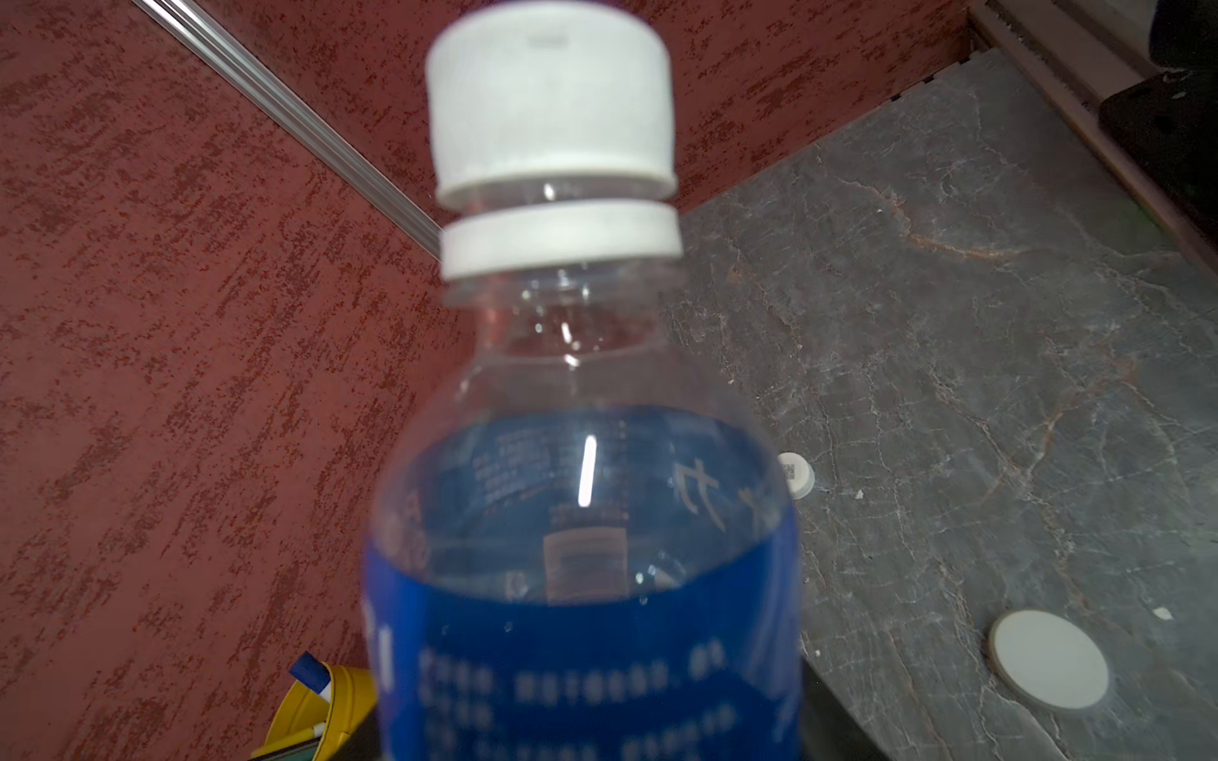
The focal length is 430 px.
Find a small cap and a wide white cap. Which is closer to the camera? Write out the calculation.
Small cap: pixel (1047, 656), depth ≈ 19.9 cm
Wide white cap: pixel (535, 128), depth ≈ 4.4 cm
Compare the depths: 4.4 < 19.9
Closer to the camera: wide white cap
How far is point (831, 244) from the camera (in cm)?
40.4
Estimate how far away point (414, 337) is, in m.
0.68
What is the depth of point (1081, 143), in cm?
31.1
